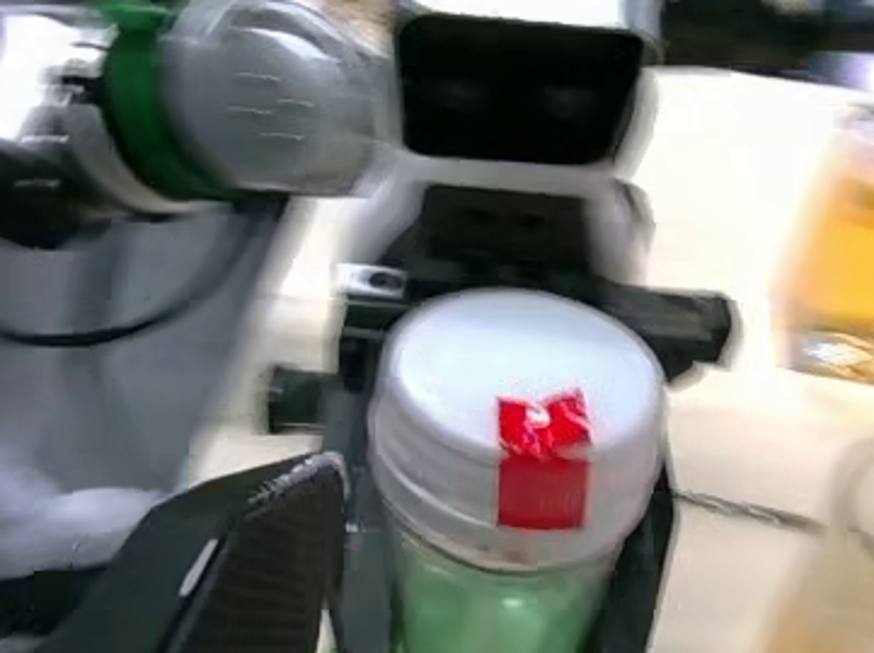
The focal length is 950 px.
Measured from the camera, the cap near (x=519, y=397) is 11 centimetres away.
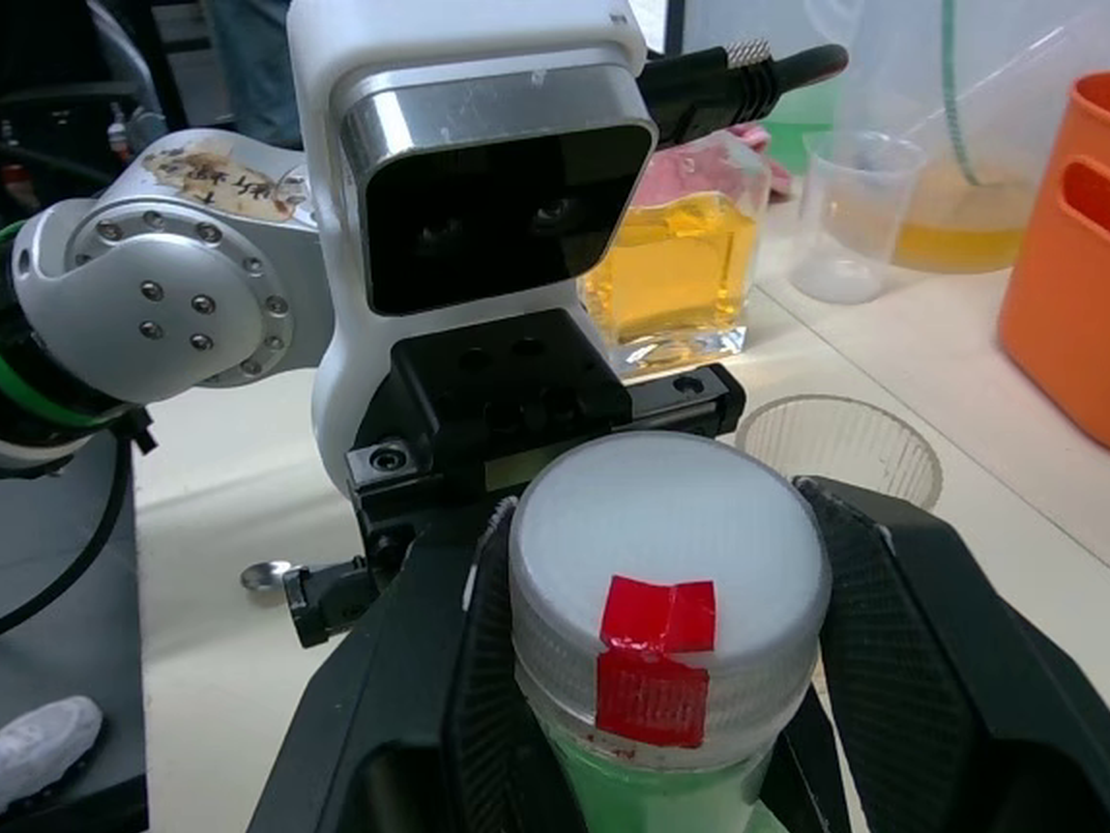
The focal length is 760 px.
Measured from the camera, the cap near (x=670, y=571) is 8 centimetres away.
